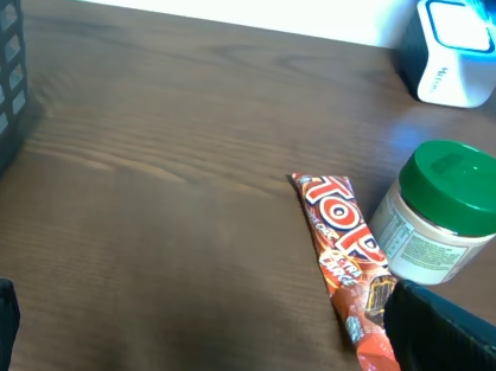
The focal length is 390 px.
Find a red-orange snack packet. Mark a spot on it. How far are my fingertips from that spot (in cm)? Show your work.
Where the fingertips would meet: pixel (193, 301), depth: about 9.5 cm
Red-orange snack packet: pixel (360, 281), depth: about 24.5 cm
Forward = object depth - fingertip depth = 24.5 - 9.5 = 15.0 cm
Right of the fingertips: about 10.5 cm
Down from the fingertips: about 4.1 cm
Straight-line distance = sqrt(forward^2 + right^2 + down^2) = sqrt(15.0^2 + 10.5^2 + 4.1^2) = 18.8 cm
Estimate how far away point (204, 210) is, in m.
0.303
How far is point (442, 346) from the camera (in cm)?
7.3
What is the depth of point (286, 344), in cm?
23.2
